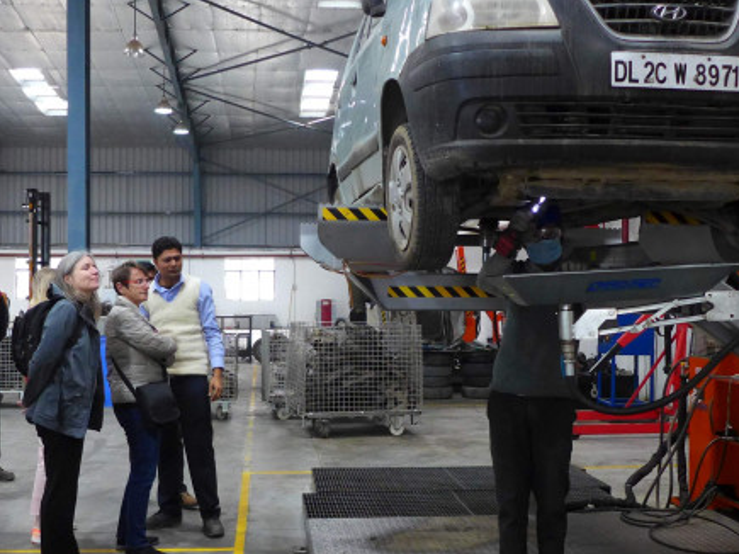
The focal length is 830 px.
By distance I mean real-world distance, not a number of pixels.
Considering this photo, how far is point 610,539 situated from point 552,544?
115 cm

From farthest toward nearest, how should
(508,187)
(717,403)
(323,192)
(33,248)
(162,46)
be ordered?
(323,192), (162,46), (33,248), (717,403), (508,187)

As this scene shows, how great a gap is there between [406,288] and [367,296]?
19.0 inches

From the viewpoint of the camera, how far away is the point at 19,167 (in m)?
23.9

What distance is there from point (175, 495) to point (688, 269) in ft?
10.8

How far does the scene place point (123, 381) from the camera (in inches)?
165

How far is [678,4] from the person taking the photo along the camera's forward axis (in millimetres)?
2497

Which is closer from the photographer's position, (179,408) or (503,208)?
(503,208)

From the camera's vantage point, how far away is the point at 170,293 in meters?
4.70

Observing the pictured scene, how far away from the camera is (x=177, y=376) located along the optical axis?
457 cm

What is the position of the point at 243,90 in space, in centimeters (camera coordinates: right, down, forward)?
(-286, -421, 1871)

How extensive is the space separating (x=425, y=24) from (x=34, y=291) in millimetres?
3537

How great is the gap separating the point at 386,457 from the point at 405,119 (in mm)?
4765

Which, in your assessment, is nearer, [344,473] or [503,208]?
[503,208]

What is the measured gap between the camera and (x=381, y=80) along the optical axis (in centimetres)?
319

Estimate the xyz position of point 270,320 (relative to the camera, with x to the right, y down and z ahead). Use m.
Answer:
(-2.75, 1.21, 22.97)

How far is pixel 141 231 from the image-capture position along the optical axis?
24.2 metres

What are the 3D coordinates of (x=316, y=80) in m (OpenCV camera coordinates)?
(-1.14, -4.19, 17.71)

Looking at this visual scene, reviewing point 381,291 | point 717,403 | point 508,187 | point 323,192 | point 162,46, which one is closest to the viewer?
point 508,187

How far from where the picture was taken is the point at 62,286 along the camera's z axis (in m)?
3.94

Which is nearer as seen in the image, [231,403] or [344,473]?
[344,473]

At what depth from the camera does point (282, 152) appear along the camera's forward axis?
79.3 ft

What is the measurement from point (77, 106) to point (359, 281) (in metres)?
7.03
